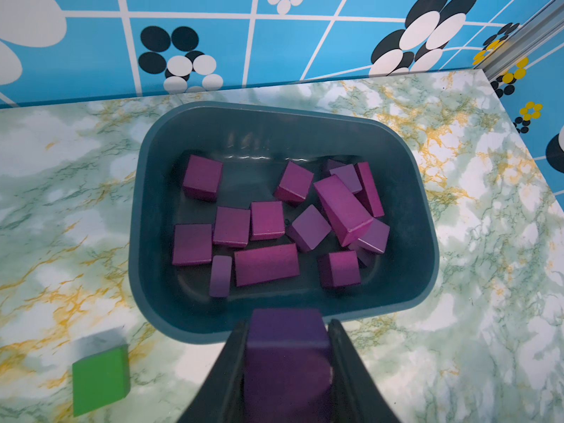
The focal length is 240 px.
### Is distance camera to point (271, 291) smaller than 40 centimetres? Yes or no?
Yes.

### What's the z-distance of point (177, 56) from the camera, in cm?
23 centimetres.

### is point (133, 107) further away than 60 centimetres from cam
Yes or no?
No.

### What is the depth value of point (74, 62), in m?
0.20 metres.

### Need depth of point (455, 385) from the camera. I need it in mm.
258 millimetres.

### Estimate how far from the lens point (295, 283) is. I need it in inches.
9 inches.

